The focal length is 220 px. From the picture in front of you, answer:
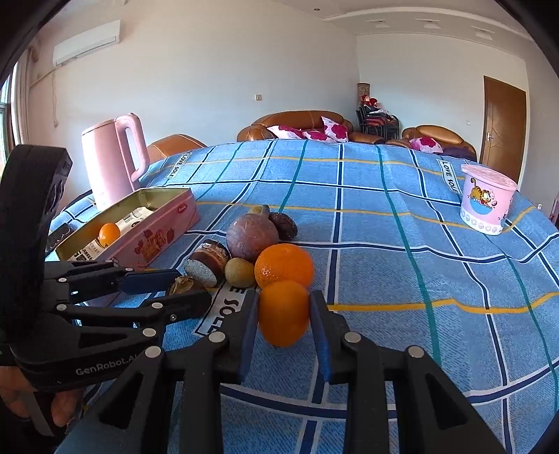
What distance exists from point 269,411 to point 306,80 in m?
3.666

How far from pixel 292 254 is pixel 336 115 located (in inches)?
140.99

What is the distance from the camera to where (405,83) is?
263.3 cm

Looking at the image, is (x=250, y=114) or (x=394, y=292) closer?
(x=394, y=292)

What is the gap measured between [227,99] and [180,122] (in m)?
0.647

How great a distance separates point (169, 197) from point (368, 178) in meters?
0.334

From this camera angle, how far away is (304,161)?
0.394 metres

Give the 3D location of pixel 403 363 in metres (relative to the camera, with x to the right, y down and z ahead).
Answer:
(0.046, 0.046, 0.061)

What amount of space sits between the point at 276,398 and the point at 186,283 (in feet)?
0.352

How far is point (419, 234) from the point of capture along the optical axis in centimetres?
21.4

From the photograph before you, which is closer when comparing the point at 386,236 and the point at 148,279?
the point at 148,279

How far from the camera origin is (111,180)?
1.217 feet

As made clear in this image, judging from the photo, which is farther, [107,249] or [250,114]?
[250,114]

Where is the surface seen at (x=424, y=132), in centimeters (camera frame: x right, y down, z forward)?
(233.4, -176.9, 261.9)

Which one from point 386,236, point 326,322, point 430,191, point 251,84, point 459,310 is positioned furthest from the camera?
point 251,84

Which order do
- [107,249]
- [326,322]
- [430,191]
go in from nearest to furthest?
[326,322] → [107,249] → [430,191]

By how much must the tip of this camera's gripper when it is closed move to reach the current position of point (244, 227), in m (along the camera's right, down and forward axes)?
(-0.032, -0.048, 0.049)

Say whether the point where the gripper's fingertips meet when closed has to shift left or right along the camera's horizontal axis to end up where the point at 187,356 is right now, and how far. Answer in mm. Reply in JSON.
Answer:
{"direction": "left", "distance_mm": 36}

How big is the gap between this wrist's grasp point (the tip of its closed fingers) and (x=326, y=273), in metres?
0.068

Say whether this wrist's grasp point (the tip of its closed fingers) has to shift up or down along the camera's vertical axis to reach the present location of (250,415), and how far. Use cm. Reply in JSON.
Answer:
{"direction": "down", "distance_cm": 6.3}

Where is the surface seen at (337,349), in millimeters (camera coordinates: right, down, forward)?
(21, 42, 73)

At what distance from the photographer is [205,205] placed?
32.2 centimetres

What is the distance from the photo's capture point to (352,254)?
0.654ft

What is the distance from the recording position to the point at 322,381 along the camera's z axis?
0.106 m

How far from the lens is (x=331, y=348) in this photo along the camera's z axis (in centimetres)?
7.4

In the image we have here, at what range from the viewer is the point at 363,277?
0.173m

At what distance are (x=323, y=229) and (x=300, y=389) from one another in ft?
0.572
